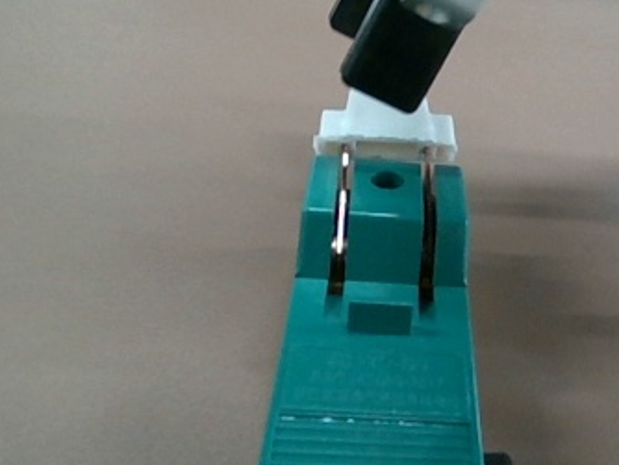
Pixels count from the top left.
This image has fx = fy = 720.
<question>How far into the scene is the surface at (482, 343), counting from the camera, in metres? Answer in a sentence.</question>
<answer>The depth of the surface at (482, 343) is 0.204 m.</answer>
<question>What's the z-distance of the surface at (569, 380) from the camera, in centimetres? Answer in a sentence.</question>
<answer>The camera sees the surface at (569, 380) at a depth of 19.2 cm.</answer>
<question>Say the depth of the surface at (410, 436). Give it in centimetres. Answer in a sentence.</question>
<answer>The surface at (410, 436) lies at roughly 13.7 cm from the camera.</answer>
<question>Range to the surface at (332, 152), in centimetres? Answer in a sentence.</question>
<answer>The surface at (332, 152) is at a depth of 19.3 cm.</answer>
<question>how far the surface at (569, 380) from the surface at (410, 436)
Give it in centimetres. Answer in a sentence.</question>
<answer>The direct distance between the surface at (569, 380) and the surface at (410, 436) works out to 7.6 cm.</answer>
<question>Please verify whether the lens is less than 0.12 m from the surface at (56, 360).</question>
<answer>Nope</answer>
